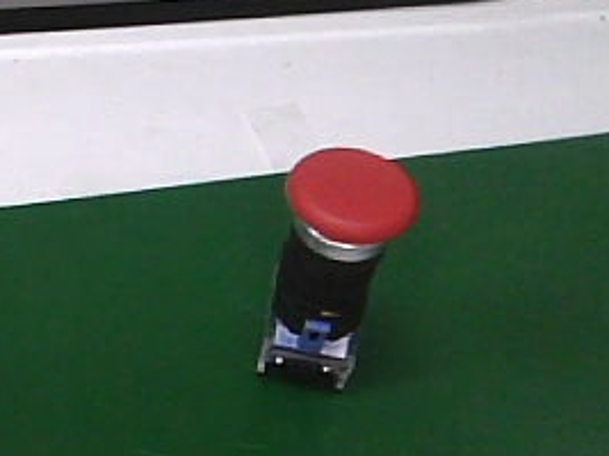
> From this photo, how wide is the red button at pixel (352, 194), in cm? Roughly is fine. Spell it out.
four centimetres
